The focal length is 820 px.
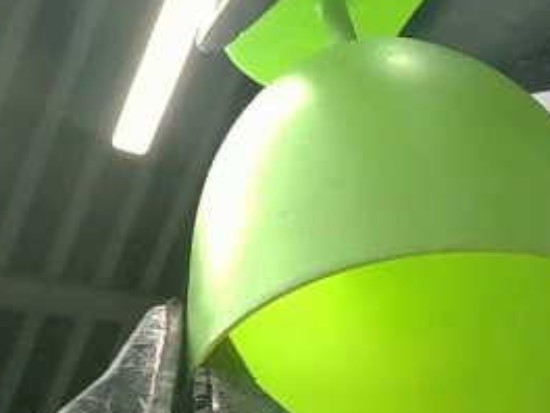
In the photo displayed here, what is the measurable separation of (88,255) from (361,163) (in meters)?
1.97

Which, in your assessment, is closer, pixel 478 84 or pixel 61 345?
pixel 478 84

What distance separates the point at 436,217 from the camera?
11.0 cm

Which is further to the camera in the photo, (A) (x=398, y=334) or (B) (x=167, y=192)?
(B) (x=167, y=192)

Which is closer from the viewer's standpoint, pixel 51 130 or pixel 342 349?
pixel 342 349

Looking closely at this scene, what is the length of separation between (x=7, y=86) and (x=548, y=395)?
5.576 feet

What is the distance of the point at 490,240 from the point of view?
0.11 m

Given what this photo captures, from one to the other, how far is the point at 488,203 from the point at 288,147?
3.4 centimetres

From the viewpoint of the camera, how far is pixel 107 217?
6.599ft

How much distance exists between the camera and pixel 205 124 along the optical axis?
2.10m

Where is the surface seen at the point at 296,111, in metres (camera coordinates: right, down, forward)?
(0.003, -0.016, 0.138)

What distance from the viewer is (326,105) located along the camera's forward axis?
135 mm

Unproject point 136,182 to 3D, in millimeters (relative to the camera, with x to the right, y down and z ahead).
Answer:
(-347, -60, 2024)

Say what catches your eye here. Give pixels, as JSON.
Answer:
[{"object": "glass", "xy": [421, 251]}]

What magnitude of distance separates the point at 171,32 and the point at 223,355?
6.112 feet

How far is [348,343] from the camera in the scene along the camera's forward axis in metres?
0.17

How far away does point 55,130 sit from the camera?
1.83m

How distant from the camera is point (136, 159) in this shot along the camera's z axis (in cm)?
200.8
